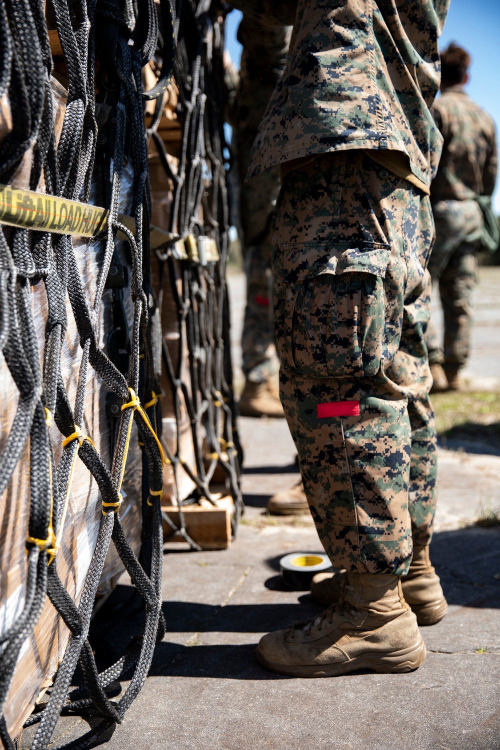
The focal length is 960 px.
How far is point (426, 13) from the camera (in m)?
1.818
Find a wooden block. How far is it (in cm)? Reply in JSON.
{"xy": [203, 523], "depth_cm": 234.2}
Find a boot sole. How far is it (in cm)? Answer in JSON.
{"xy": [354, 664], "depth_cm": 175.6}
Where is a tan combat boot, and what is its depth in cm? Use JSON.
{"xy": [350, 634], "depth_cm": 176.8}
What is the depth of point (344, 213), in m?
1.709
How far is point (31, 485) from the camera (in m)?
1.318
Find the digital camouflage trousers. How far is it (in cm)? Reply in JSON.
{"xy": [356, 354], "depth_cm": 168.3}
